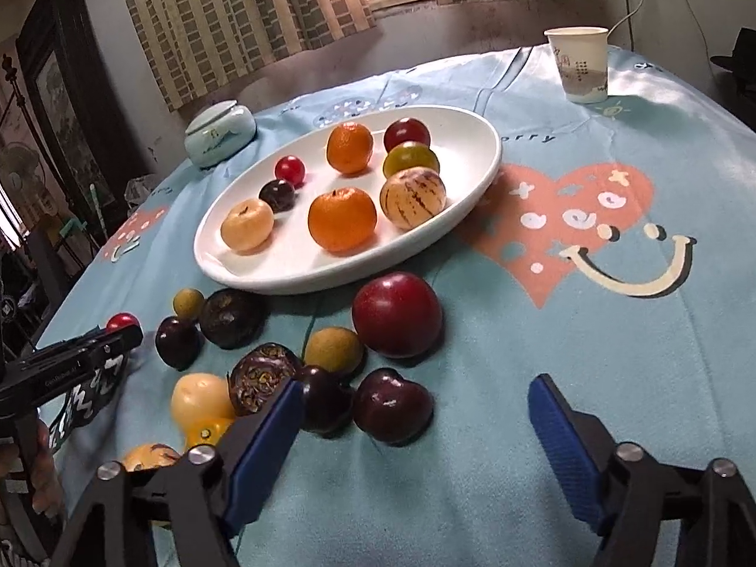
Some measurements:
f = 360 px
Would it be correct to say the pale persimmon-like fruit at x=247, y=226 sits farther from the lens than the tan longan-like fruit at x=333, y=352?
A) yes
B) no
Answer: A) yes
If the large red plum at x=397, y=314 rolls and bumps the pale persimmon-like fruit at x=247, y=226, does the pale persimmon-like fruit at x=247, y=226 get pushed left or right as the camera sees it?
A) left
B) right
Answer: A) left
Suppose a gust pushed the pale persimmon-like fruit at x=247, y=226 leftward in the camera's view. Would that bring it nearer to the striped pepino melon at x=414, y=193 side to side?
A) no
B) yes
Answer: A) no
When painting this scene from back to front, would the dark plum at x=393, y=412 be painted before the small red tomato at x=290, y=170?
A) no
B) yes
Answer: A) no
